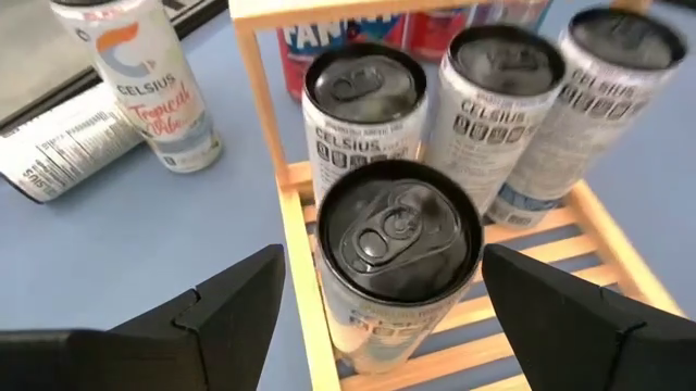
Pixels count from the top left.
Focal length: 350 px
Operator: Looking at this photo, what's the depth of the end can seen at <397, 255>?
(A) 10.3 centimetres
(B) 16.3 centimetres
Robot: A
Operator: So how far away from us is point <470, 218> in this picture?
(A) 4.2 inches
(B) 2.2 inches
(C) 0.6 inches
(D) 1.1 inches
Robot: A
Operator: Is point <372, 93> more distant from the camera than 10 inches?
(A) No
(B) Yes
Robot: A
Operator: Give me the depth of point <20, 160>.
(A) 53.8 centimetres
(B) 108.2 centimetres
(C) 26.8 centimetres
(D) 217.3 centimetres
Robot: C
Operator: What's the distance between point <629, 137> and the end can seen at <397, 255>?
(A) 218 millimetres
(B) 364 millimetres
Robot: B
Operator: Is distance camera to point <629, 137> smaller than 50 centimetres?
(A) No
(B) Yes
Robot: B
